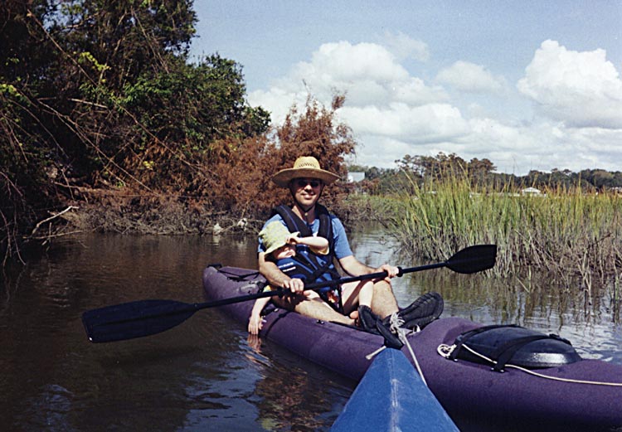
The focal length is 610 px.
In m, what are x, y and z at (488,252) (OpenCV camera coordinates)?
(1.43, 0.29, 4.88)

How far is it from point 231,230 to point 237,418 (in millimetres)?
12329

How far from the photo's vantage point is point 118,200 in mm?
11961

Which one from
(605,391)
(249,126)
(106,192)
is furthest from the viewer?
(249,126)

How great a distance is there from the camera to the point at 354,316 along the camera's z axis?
186 inches

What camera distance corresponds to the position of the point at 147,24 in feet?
30.8

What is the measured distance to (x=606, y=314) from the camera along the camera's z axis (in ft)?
19.2

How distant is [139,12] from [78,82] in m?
1.65

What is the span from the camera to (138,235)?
13.8 meters

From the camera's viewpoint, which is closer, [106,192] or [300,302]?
[300,302]

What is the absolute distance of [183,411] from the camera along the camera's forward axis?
11.1 feet

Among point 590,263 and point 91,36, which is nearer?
point 590,263

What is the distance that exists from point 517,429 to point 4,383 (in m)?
2.99

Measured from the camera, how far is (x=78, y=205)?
8.55 metres

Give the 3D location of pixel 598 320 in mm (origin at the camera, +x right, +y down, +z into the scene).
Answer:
(2654, 965, 5609)

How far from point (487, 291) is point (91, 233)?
9.24m

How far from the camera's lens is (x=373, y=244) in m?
13.1

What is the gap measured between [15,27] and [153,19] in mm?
3121

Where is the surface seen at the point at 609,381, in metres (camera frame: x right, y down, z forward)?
(1.41, 0.78, 2.87)

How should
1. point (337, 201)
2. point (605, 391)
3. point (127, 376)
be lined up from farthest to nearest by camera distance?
point (337, 201), point (127, 376), point (605, 391)

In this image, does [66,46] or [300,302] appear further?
[66,46]

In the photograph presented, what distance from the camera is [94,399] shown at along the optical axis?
11.6 ft

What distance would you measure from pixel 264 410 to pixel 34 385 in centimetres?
145
